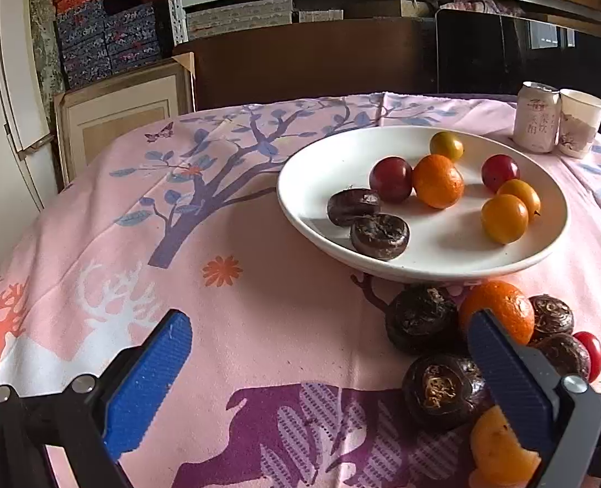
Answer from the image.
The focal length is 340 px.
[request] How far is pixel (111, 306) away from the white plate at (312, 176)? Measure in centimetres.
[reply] 21.3 centimetres
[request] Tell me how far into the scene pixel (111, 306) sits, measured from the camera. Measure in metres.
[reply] 0.230 metres
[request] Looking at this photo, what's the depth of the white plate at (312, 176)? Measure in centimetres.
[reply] 31.8 centimetres
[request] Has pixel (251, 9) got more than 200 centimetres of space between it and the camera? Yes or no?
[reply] No
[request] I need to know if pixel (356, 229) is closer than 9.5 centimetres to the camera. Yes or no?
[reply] No
